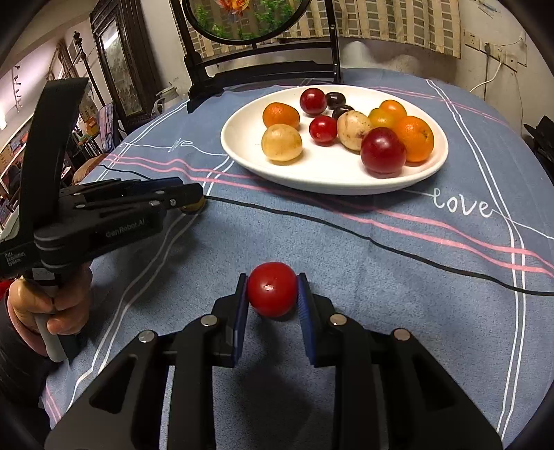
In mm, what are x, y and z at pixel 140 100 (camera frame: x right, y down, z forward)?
(-971, -909, 1114)

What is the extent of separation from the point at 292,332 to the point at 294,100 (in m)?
0.306

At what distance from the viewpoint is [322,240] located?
14.6cm

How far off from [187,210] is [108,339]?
5.62 inches

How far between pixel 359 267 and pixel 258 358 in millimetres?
84

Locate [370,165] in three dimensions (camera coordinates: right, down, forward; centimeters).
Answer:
(8.1, -5.1, 16.2)

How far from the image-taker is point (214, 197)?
19.9cm

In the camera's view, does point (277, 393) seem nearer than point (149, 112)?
Yes

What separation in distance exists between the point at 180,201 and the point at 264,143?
93 mm

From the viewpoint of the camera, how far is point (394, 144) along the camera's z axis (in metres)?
0.143

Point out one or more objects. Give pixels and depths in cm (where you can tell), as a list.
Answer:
- white oval plate (242,152)
- red tomato (272,288): 10.3 cm

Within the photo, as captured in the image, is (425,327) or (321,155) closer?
(425,327)

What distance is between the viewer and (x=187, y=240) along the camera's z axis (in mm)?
174

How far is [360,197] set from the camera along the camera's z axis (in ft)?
0.541

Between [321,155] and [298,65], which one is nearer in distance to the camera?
[321,155]

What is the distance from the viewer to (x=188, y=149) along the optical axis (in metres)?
0.265

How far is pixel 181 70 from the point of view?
107.2 cm

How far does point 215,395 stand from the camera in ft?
0.305
